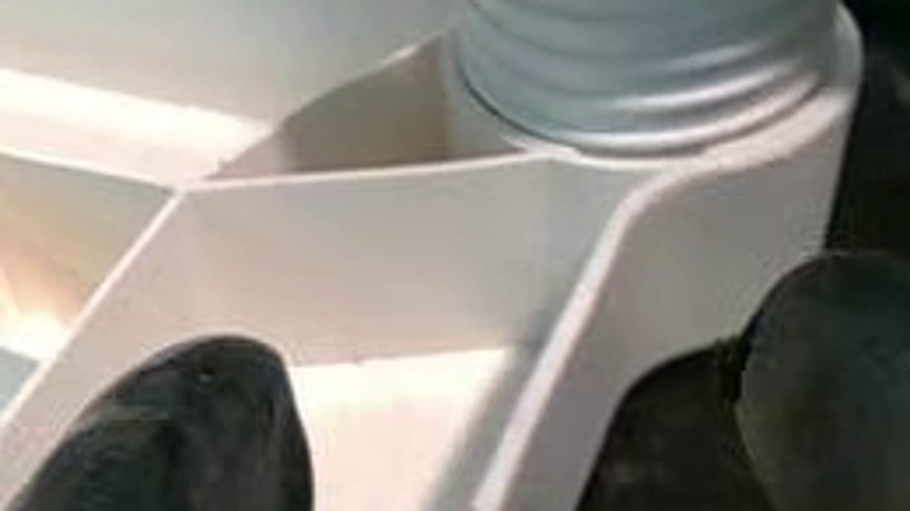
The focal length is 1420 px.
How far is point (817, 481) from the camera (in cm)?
9.6
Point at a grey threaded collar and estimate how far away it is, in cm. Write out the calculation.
Location: (649, 64)
Endpoints: (471, 95), (841, 5)
Span in the image = sqrt((841 - 471)**2 + (95 - 5)**2) = 381 px
Physical span ~ 4.6 cm
Distance from the camera = focal length * physical span / span in the image = 1420 * 4.6 / 381 = 17.1 cm
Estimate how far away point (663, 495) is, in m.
0.163
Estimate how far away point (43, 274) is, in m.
0.187
